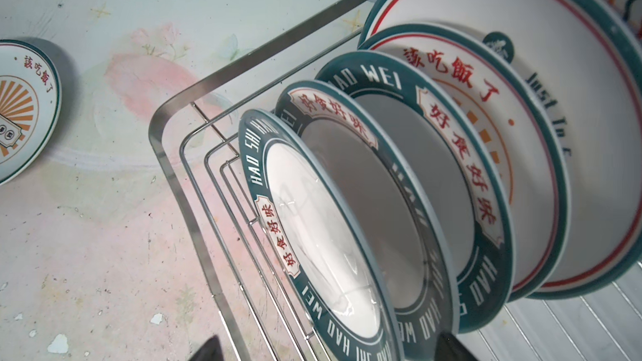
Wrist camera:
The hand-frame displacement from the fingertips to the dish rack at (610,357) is 10.3 inches right, 6.1 inches down and 3.9 inches forward.
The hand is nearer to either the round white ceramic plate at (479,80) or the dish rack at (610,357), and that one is the round white ceramic plate.
